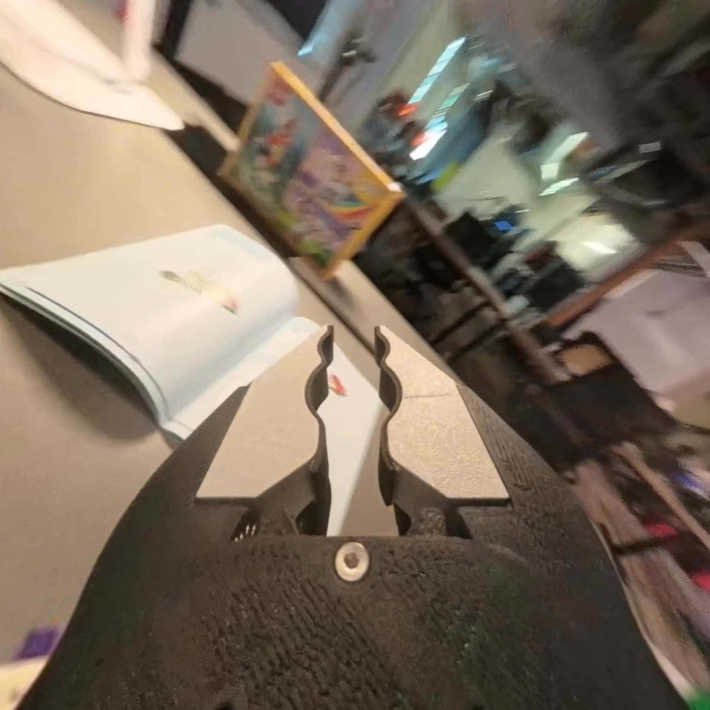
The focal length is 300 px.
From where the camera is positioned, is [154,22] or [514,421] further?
[154,22]

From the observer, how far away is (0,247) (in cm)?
16.8

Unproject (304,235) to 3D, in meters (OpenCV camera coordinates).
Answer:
(-0.066, -0.157, 0.392)

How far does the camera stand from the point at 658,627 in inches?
93.50

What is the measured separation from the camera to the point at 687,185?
11.879 ft

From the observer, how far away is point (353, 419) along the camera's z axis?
0.28m

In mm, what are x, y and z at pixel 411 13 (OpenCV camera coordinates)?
(699, -4263, 3719)

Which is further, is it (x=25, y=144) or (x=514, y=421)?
(x=514, y=421)

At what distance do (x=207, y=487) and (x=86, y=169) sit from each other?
0.32m

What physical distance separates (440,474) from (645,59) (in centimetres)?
486.4

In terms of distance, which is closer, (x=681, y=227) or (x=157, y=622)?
(x=157, y=622)

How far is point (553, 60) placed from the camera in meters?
3.50

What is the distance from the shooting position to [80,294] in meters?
0.15

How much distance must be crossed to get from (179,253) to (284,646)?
245 mm

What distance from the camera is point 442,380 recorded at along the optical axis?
0.10 meters

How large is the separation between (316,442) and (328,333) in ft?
0.19

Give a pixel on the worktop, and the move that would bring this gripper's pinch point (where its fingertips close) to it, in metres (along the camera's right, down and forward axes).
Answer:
[69, 180], offset (-0.217, -0.119, 0.073)

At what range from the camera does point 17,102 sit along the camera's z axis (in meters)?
0.24

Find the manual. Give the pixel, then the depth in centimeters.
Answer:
[161,303], 17.6 centimeters
